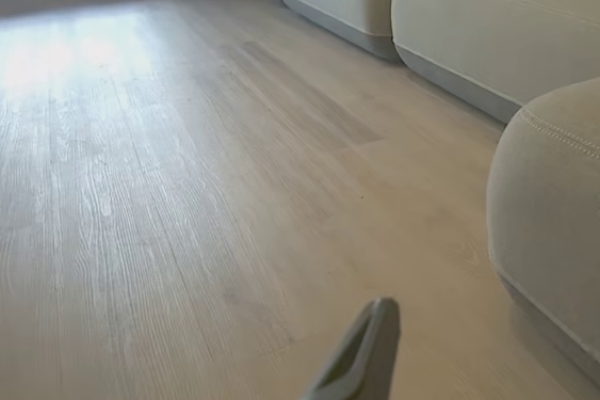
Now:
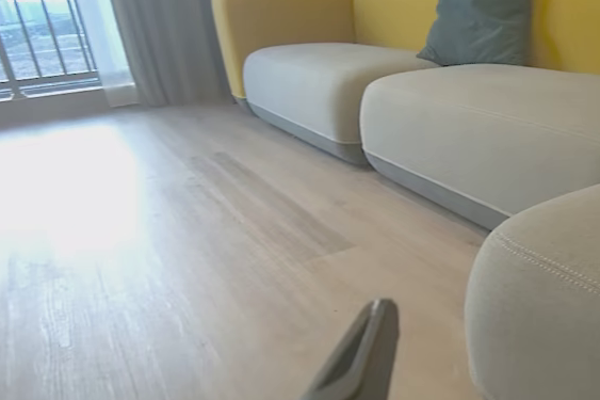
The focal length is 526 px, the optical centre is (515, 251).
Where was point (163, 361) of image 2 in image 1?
[199, 232]
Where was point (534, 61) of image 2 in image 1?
out of view
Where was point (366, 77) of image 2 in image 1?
out of view
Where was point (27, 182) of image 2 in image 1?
[63, 64]
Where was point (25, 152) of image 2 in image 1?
[59, 35]
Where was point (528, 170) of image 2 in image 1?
[559, 64]
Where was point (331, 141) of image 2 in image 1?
[362, 33]
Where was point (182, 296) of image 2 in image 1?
[216, 175]
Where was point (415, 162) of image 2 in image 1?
[444, 56]
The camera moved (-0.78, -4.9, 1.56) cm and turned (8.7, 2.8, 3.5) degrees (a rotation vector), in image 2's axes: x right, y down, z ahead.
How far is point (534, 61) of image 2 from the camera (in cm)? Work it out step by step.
In image 1: out of view, so can't triangulate
Depth ≈ 180.7 cm
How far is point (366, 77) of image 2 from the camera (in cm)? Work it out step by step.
In image 1: out of view, so can't triangulate
Depth ≈ 176.7 cm
